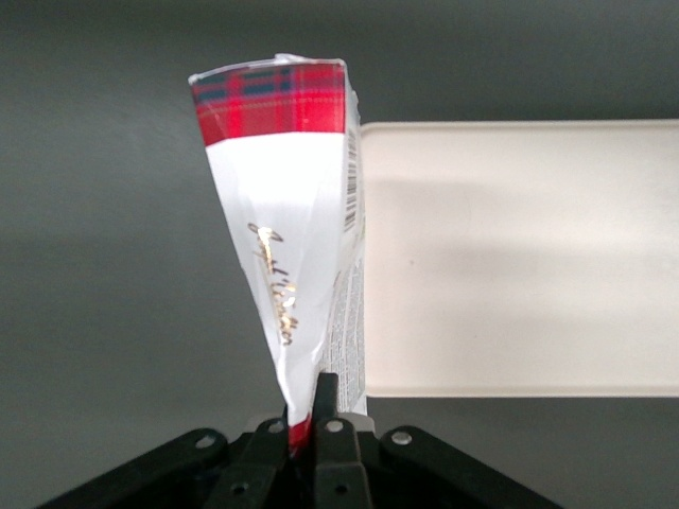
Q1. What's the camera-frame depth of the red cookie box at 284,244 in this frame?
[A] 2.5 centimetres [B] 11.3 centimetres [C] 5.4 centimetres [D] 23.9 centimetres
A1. [B]

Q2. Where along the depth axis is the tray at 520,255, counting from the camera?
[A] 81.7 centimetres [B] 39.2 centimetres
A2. [B]

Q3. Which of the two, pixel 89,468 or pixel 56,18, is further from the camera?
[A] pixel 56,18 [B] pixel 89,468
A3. [B]

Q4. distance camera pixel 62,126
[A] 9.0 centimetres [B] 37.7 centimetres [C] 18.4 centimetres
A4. [B]

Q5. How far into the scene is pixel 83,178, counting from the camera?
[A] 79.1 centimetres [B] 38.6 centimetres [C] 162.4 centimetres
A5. [B]

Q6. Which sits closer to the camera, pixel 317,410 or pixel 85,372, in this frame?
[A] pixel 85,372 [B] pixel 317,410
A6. [B]

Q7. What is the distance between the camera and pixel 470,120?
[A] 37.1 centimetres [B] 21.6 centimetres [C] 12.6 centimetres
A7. [A]

